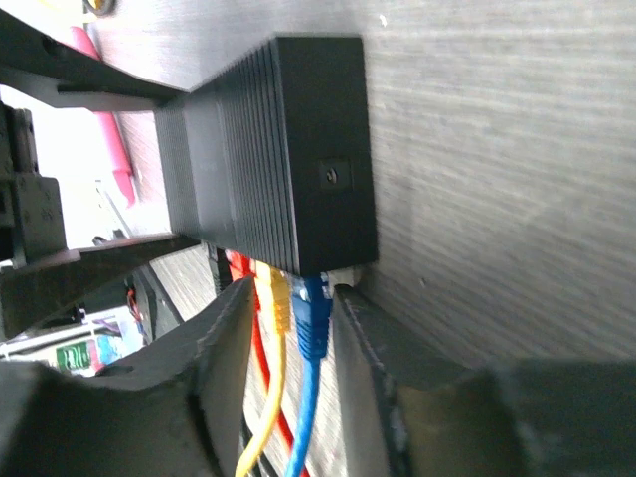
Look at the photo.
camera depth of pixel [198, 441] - 7.5cm
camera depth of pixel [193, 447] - 7.2cm
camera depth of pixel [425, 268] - 11.8cm
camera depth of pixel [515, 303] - 9.7cm
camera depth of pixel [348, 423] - 11.0cm
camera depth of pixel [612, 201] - 7.7cm
